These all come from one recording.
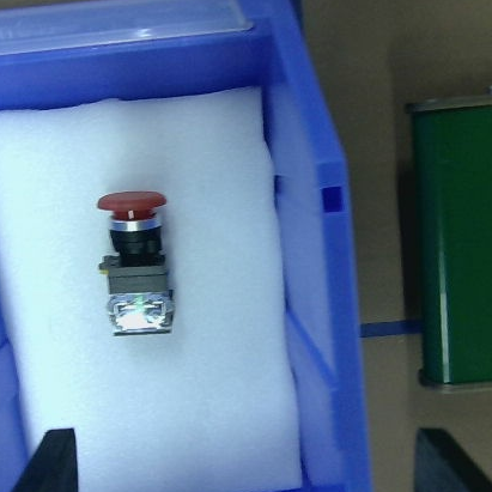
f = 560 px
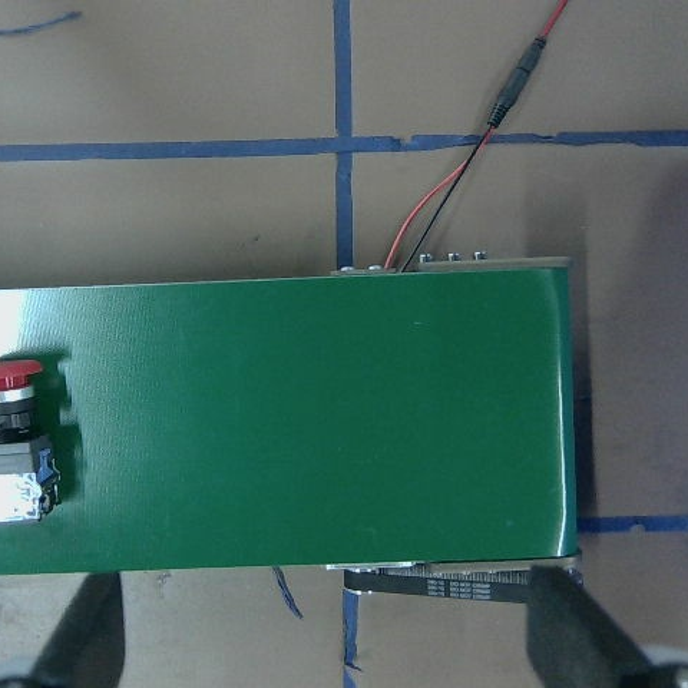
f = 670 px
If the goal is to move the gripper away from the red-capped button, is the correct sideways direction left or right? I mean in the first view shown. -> right
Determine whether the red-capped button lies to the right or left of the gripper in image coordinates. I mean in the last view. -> left
